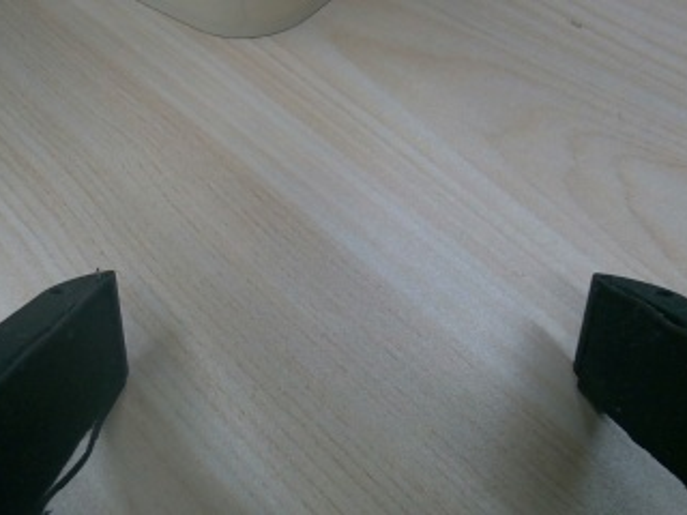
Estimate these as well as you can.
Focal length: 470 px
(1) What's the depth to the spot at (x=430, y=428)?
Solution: about 95mm
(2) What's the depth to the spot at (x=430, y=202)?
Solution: about 120mm
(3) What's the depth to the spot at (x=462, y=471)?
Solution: about 92mm
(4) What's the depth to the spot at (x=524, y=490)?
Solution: about 92mm
